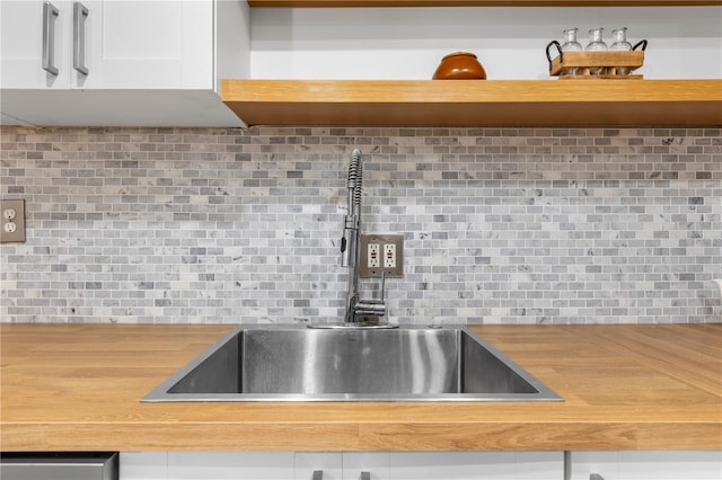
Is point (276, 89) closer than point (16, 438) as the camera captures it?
No

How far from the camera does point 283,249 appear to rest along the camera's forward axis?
147 centimetres

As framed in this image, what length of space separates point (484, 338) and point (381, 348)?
0.27m

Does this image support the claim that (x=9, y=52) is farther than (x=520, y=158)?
No

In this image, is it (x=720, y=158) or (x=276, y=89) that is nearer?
(x=276, y=89)

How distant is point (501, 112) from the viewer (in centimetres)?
129

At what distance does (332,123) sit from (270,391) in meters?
0.75

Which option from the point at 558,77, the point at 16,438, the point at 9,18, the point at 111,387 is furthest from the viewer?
the point at 558,77

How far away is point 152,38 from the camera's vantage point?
3.67 ft

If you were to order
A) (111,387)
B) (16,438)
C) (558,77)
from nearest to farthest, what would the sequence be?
1. (16,438)
2. (111,387)
3. (558,77)

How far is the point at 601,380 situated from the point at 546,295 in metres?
0.58

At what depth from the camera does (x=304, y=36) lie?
147 centimetres

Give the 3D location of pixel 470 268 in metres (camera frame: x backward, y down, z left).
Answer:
(-1.47, 0.08, -0.32)

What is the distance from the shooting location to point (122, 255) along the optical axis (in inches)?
58.0

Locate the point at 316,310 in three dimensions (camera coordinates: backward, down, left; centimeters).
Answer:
(-147, 20, 13)

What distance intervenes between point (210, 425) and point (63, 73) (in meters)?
0.85

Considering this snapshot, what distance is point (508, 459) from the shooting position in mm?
751

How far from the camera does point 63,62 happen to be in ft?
3.65

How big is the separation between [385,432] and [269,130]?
1.00 metres

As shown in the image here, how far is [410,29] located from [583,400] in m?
1.10

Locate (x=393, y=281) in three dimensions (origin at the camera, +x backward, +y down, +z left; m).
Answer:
(-1.48, 0.12, -0.09)

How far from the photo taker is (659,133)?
148 cm

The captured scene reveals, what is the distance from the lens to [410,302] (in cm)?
147
